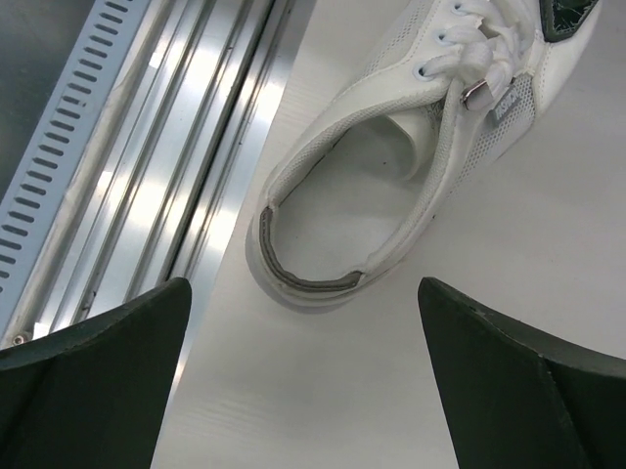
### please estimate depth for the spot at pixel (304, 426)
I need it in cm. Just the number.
30.2

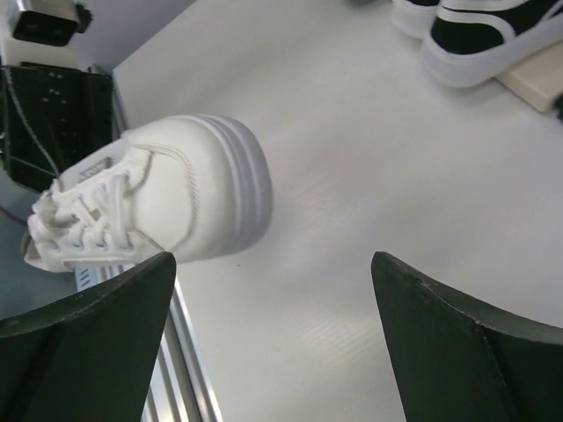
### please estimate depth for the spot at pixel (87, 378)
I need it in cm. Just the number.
8.0

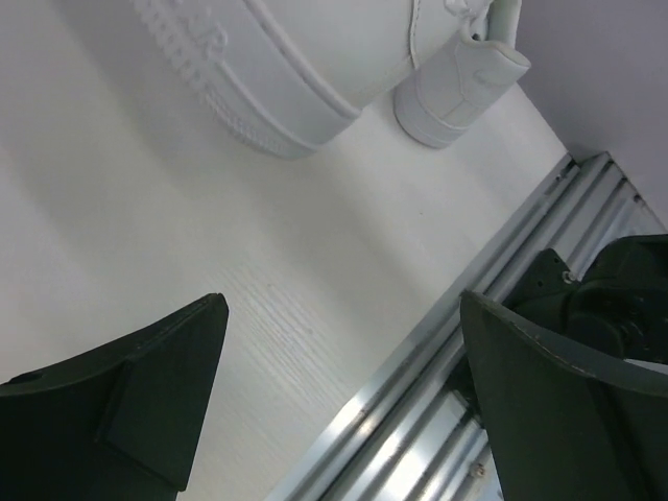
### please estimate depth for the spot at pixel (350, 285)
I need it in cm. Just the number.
32.6

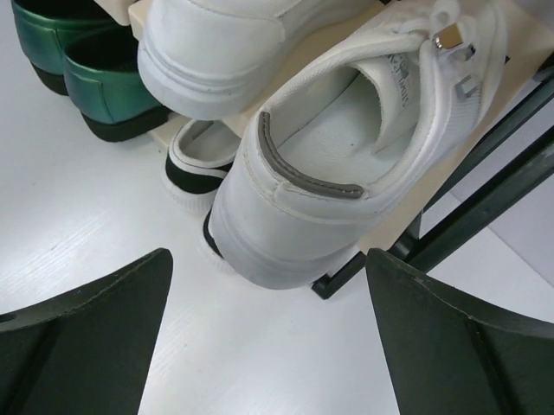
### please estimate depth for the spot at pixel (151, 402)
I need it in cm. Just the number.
35.3

